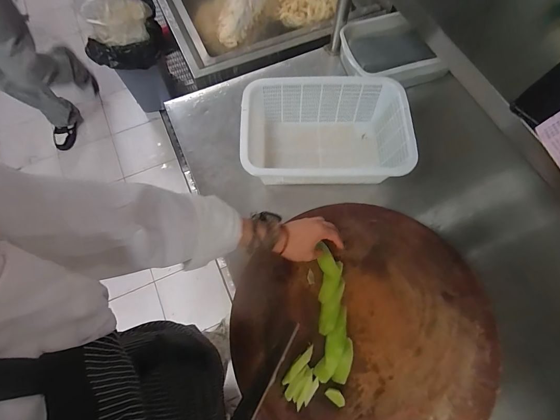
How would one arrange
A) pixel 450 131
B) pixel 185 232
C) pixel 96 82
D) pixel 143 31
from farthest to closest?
1. pixel 96 82
2. pixel 143 31
3. pixel 450 131
4. pixel 185 232

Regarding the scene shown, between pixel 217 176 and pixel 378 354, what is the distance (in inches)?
21.32

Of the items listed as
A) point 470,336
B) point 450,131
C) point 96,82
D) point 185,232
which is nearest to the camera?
point 185,232

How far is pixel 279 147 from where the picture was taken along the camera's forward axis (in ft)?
2.520

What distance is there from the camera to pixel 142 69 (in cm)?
139.2

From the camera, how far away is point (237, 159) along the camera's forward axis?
75.7 centimetres

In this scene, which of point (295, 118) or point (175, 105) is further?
point (175, 105)

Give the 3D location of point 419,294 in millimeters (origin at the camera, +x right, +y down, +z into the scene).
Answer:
(269, 164, 587)

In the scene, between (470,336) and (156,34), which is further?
(156,34)

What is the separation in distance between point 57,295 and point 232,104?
2.304 feet

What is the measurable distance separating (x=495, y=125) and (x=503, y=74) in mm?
167

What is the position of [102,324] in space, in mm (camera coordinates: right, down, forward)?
(-192, 123, 322)

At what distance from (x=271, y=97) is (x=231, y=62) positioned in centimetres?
23.4

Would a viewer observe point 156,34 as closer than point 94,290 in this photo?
No

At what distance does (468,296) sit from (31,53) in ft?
5.424

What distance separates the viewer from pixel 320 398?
521 millimetres

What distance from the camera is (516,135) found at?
79.5 centimetres

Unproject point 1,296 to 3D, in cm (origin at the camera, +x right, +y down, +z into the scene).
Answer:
(-18.4, 5.7, 19.7)

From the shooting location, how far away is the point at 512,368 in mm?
710

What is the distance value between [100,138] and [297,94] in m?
1.532

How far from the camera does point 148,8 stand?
4.311 ft

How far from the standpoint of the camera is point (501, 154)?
83.5 centimetres

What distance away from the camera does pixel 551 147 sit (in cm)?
40.0
